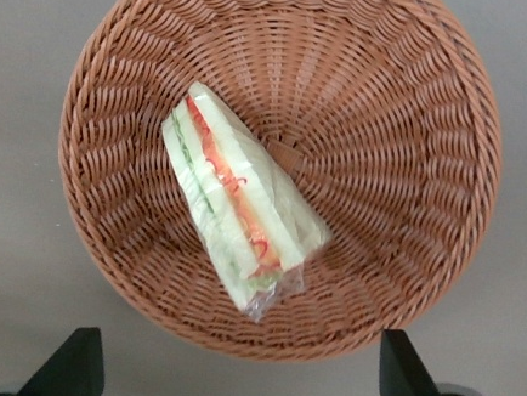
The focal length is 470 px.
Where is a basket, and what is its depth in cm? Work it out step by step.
Position in the image: (345, 66)
Opposite edges: (60, 147), (499, 147)
Size in pixels = 499 - 60 = 439 px
True size ~ 28.7 cm
Distance from the camera = focal length * true size / size in pixels = 470 * 28.7 / 439 = 30.7 cm
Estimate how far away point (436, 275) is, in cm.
32.7
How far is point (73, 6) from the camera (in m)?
0.34
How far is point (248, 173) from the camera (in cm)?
27.6
